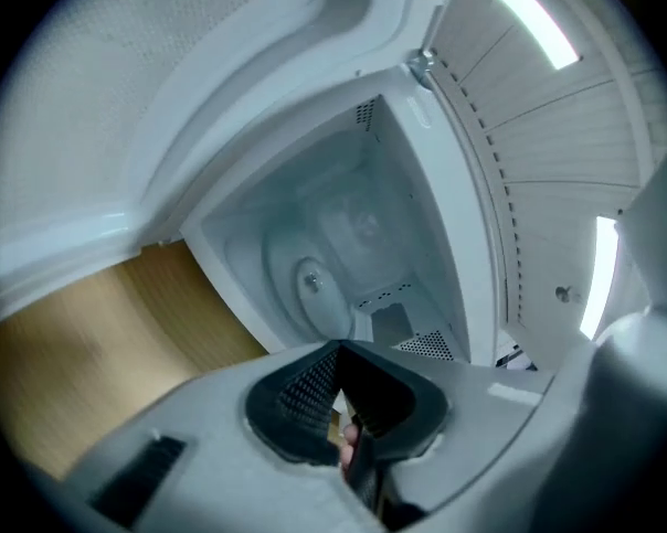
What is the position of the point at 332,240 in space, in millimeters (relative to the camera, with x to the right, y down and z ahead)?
(-1, -63, 394)

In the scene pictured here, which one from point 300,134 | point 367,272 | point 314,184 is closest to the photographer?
point 300,134

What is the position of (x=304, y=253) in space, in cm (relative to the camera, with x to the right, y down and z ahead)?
(-5.3, -2.4, 29.9)

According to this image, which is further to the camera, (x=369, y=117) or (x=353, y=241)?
(x=353, y=241)

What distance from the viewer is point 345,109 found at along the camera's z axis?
0.278ft

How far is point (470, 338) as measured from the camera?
13.3 centimetres

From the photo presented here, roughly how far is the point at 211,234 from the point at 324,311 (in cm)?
21.0

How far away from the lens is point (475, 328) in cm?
12.8

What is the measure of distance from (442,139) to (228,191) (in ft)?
0.51

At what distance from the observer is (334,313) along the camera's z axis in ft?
1.01

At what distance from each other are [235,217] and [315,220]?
221 millimetres

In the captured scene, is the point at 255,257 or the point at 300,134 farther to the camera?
the point at 255,257

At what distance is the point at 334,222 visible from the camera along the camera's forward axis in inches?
14.82

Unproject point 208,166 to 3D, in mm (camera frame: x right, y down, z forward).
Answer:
(-76, -61, 78)

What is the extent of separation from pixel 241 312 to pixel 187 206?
10.8cm

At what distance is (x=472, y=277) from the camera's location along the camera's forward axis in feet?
0.36

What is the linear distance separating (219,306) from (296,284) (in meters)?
0.11

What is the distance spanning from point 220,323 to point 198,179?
0.451 ft

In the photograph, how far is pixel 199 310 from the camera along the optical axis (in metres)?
0.14

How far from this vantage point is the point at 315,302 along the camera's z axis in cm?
27.2

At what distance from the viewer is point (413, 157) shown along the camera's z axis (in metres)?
0.10

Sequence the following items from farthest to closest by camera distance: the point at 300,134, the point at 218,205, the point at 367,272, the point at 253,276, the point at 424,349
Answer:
1. the point at 367,272
2. the point at 424,349
3. the point at 253,276
4. the point at 218,205
5. the point at 300,134

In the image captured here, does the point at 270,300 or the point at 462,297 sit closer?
the point at 462,297
